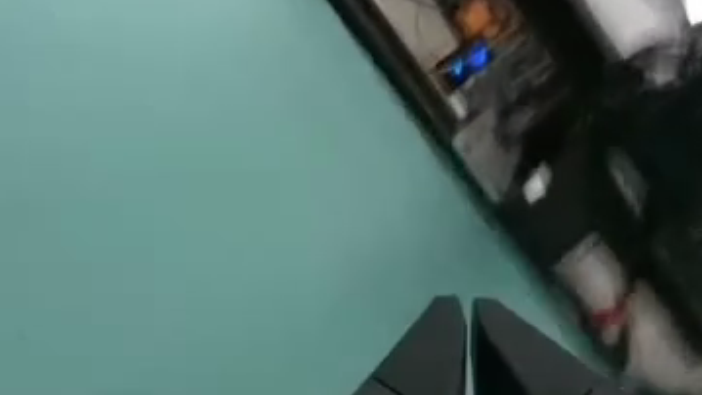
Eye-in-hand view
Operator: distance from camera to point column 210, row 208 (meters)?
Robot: The depth of point column 210, row 208 is 0.159 m.
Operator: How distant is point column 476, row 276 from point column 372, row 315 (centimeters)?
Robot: Point column 372, row 315 and point column 476, row 276 sit about 9.2 cm from each other.
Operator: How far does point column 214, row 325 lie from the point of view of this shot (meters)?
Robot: Measured from the camera, point column 214, row 325 is 0.138 m away.
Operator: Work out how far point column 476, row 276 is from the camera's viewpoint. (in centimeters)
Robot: From the viewpoint of this photo, point column 476, row 276 is 26.7 cm away.
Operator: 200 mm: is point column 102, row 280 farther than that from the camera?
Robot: no
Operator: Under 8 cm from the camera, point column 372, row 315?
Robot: no
